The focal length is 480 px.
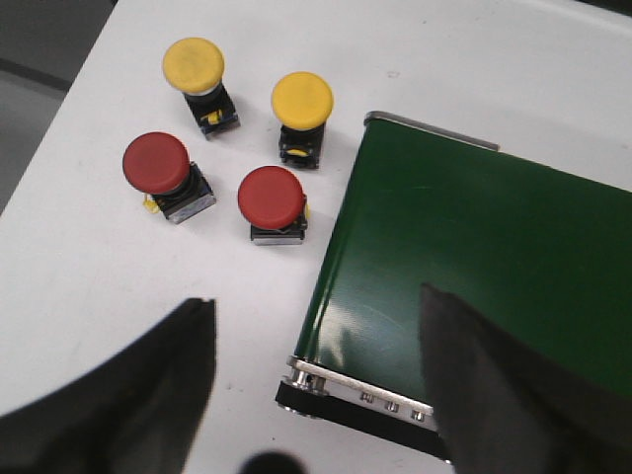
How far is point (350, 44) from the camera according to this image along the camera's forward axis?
1.283 ft

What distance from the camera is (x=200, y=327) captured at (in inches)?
4.03

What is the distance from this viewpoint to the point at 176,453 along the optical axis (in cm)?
8.8

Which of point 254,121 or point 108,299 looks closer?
point 108,299

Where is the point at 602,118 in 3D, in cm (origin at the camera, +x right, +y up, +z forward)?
(21.8, 7.3, 37.3)

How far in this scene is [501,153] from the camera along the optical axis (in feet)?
0.96

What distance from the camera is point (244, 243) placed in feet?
1.14

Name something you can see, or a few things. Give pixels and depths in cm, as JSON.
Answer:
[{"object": "white worktop", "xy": [119, 286], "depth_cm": 34.0}, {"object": "red button", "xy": [156, 163], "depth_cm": 28.5}, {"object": "yellow button", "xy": [195, 64], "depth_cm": 30.3}, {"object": "green conveyor belt", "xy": [474, 257], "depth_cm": 27.7}]

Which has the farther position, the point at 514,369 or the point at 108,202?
the point at 108,202

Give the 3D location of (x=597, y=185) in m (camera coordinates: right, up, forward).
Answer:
(0.165, 0.018, 0.287)

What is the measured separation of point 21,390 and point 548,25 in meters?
0.47

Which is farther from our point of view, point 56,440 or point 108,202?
point 108,202

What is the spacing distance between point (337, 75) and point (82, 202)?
8.46 inches

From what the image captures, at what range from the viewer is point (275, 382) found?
0.32 m

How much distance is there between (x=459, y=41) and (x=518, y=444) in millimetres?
371

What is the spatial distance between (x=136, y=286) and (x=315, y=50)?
0.23 m

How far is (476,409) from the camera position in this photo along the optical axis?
0.09 meters

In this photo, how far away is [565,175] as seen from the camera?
0.947 ft
